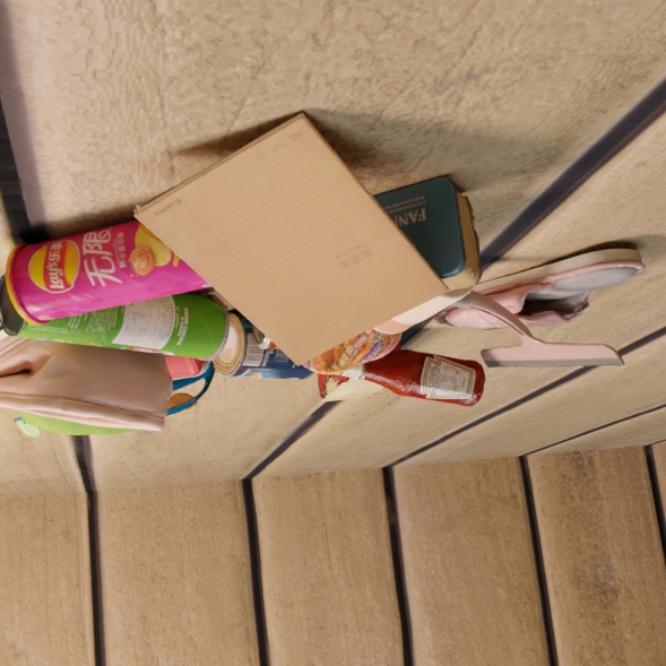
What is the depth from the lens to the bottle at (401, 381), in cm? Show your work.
Edge pixels: (320, 376), (484, 386)
Physical size across the line of sight ≈ 19.4 cm
Apparent size = √((484 - 320)² + (386 - 376)²) = 164 px
Focal length ≈ 1040 px
Distance = focal length × physical size / apparent size = 1040 × 19.4 / 164 = 123.0 cm
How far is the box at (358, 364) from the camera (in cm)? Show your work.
Edge pixels: (310, 368), (401, 338)
Physical size across the line of sight ≈ 13.4 cm
Apparent size = √((401 - 310)² + (368 - 338)²) = 96 px
Distance = focal length × physical size / apparent size = 1040 × 13.4 / 96 = 145.2 cm
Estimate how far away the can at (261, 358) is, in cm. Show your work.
Edge pixels: (228, 312), (310, 376)
Physical size across the line of sight ≈ 12.2 cm
Apparent size = √((310 - 228)² + (376 - 312)²) = 104 px
Distance = focal length × physical size / apparent size = 1040 × 12.2 / 104 = 122.0 cm
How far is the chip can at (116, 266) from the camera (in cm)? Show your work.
Edge pixels: (0, 310), (194, 270)
Physical size across the line of sight ≈ 16.5 cm
Apparent size = √((194 - 0)² + (310 - 270)²) = 198 px
Distance = focal length × physical size / apparent size = 1040 × 16.5 / 198 = 86.7 cm
